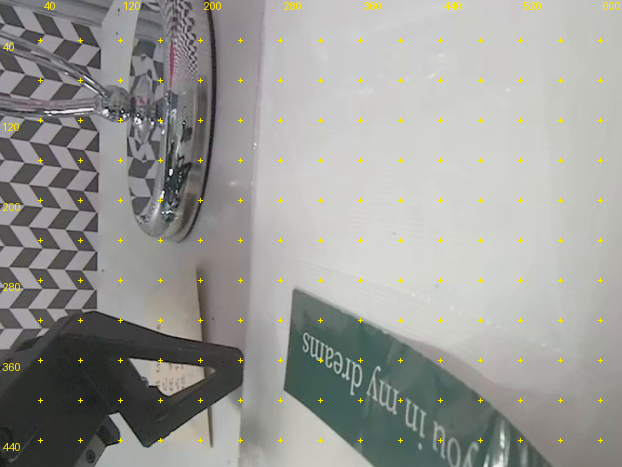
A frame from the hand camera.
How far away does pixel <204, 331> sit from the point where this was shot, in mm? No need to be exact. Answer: 318 mm, roughly.
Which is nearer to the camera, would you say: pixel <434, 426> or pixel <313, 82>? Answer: Pixel <434, 426>.
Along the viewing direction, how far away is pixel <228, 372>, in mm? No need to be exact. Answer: Its depth is about 252 mm.
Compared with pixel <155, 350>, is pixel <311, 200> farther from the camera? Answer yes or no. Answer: No.
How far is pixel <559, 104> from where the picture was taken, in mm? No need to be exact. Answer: Depth: 101 mm.
